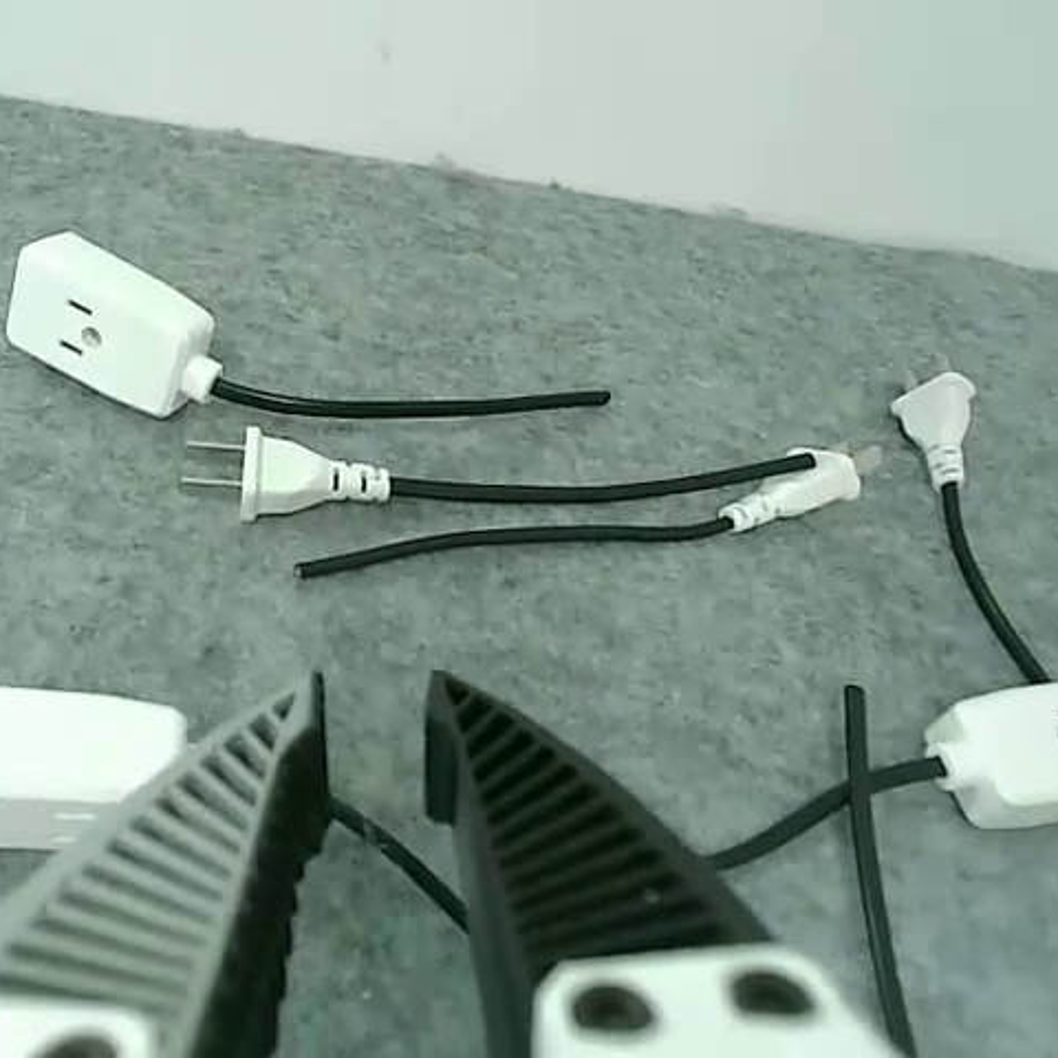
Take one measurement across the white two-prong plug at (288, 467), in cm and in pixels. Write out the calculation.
Actual span ≈ 1.9 cm
Endpoints: (274, 512), (297, 443)
Span in the image = √((297 − 274)² + (512 − 443)²) = 73 px
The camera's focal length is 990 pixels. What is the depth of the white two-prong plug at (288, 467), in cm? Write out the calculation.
Depth = focal length × actual span / span in the image = 990 × 1.9 / 73 = 25.8 cm
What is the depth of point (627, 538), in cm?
28.1
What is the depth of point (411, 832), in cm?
21.4
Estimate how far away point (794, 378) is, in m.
0.353
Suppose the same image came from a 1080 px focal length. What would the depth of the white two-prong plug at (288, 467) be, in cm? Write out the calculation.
Depth = focal length × actual span / span in the image = 1080 × 1.9 / 73 = 28.1 cm
